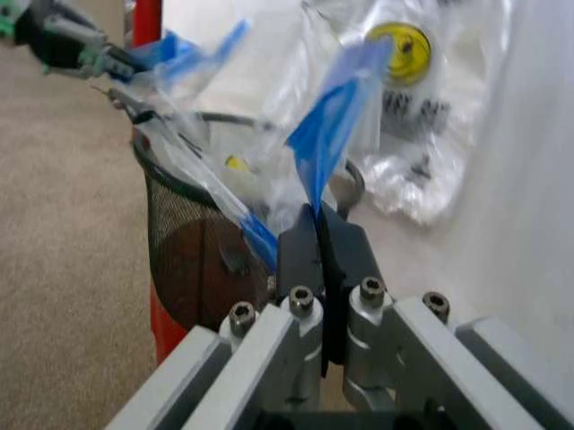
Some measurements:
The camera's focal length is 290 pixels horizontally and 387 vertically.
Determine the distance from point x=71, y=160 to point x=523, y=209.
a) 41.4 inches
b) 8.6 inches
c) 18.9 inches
a) 41.4 inches
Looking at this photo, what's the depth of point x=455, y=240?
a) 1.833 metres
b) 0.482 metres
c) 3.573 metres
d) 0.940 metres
b) 0.482 metres
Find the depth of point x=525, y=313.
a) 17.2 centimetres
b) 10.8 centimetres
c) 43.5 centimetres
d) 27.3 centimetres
c) 43.5 centimetres
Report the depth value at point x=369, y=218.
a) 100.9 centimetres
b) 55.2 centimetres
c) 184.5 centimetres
b) 55.2 centimetres
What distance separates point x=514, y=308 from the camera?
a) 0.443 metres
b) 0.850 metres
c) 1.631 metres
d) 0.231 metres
a) 0.443 metres
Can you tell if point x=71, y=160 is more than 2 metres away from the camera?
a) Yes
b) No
b) No
